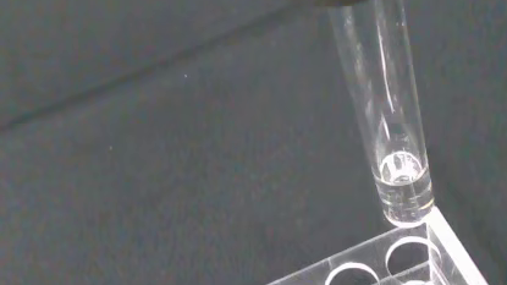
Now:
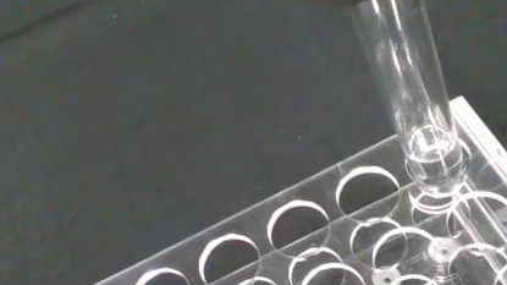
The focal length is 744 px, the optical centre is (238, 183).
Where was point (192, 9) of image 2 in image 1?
[209, 97]
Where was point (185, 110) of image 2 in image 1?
[198, 190]
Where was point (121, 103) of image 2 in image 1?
[141, 179]
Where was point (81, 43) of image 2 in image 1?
[108, 122]
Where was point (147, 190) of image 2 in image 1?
[160, 261]
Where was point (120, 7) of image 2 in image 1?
[145, 91]
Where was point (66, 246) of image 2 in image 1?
out of view
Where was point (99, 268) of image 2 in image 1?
out of view
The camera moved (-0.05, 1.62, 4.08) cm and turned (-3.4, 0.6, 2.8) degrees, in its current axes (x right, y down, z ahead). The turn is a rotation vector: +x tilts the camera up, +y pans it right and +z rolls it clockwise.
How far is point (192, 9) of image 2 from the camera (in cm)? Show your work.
Match in image 1: (209, 97)
Lens distortion: small
With the camera's turn undone = (209, 97) rotated by (3.4, -0.6, -2.8) degrees = (196, 54)
Disparity in y = 54 - 9 = 45 px
Pixels from centre = 54 - 183 = -129 px
Depth = (focal length * move down - pixels from centre * move ahead) / disparity = (744 * 1.62 - (-129) * 4.08) / 45 = (1205.28 - (-526.32)) / 45 = 1731.6 / 45 = 38.5 cm
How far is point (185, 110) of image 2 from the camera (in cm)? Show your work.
Match in image 1: (198, 190)
Lens distortion: small
With the camera's turn undone = (198, 190) rotated by (3.4, -0.6, -2.8) degrees = (189, 148)
Disparity in y = 148 - 110 = 38 px
Pixels from centre = 148 - 183 = -35 px
Depth = (focal length * move down - pixels from centre * move ahead) / disparity = (744 * 1.62 - (-35) * 4.08) / 38 = (1205.28 - (-142.8)) / 38 = 1348.08 / 38 = 35.5 cm
